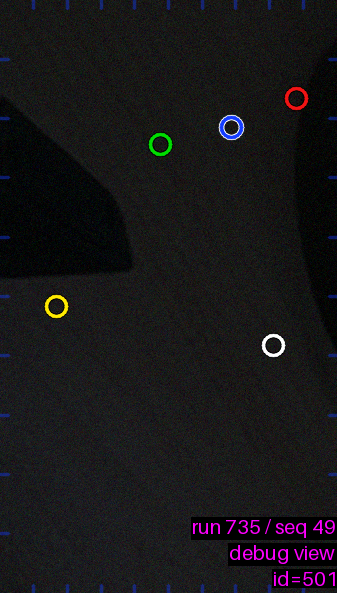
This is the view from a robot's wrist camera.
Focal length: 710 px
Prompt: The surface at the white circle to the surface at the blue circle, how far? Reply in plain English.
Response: That's roughly 0.061 m.

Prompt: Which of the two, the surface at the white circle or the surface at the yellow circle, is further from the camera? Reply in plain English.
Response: Farther: the surface at the white circle

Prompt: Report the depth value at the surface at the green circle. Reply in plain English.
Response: Estimated at 0.185 m.

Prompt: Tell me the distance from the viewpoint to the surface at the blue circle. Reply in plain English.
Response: The surface at the blue circle sits about 0.205 m away.

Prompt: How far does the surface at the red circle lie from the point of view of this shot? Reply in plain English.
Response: It's 0.228 m away.

